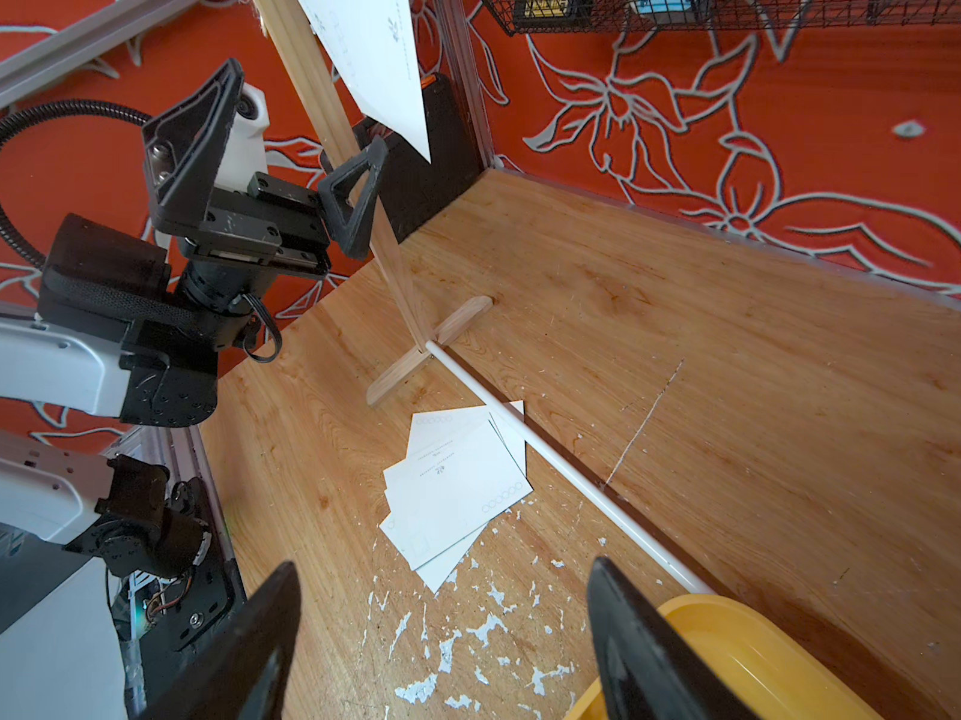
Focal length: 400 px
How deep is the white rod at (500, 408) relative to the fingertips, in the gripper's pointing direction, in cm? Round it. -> 32cm.
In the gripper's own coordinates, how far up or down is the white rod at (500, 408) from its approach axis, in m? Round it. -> Down by 0.17m.
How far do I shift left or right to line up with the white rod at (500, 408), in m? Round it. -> Right by 0.06m.
